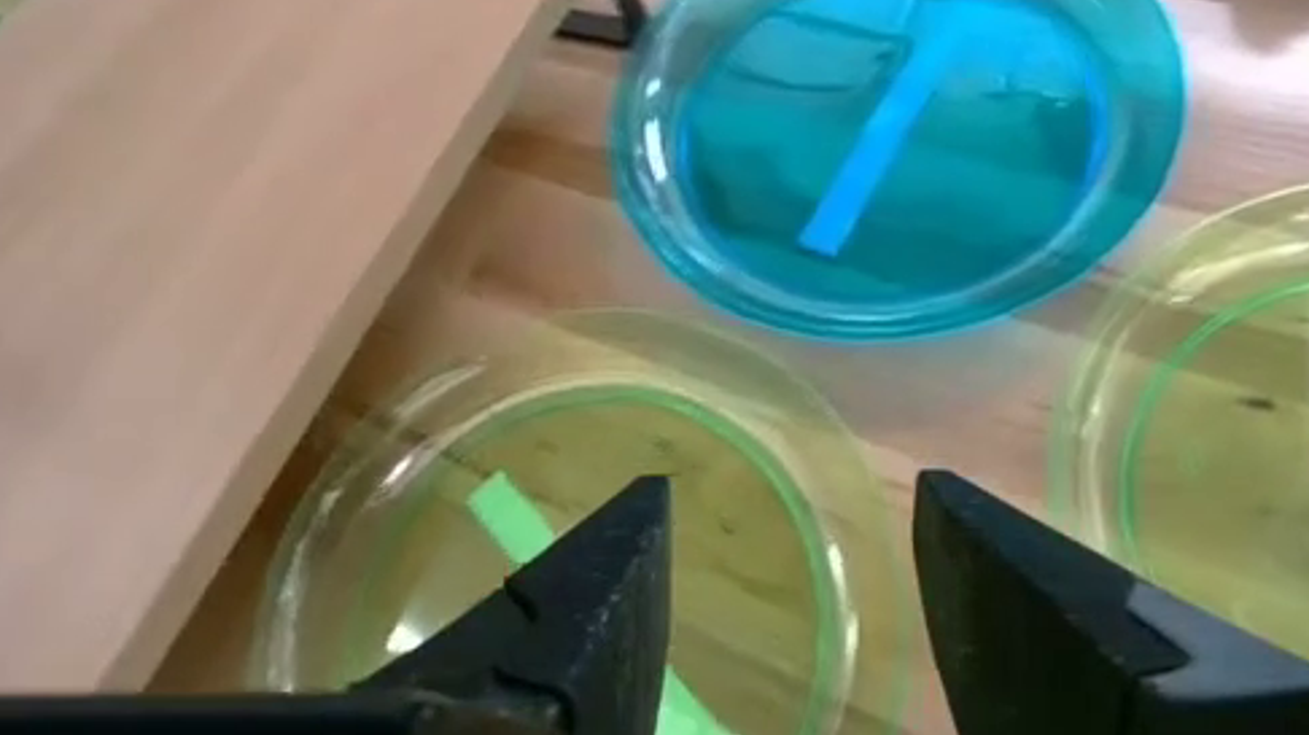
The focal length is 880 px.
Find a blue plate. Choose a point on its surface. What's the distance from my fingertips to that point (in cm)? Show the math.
Where the fingertips would meet: at (800, 508), depth ≈ 10.9 cm
Blue plate: at (898, 106), depth ≈ 25.6 cm
Forward = object depth − fingertip depth = 25.6 − 10.9 = 14.7 cm
Right of the fingertips ≈ 4.3 cm
Down from the fingertips ≈ -9.2 cm
Distance = √(forward² + right² + down²) = √(14.7² + 4.3² + (-9.2)²) = 17.9 cm
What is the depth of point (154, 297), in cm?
22.7
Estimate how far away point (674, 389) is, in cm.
23.4
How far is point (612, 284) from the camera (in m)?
0.253
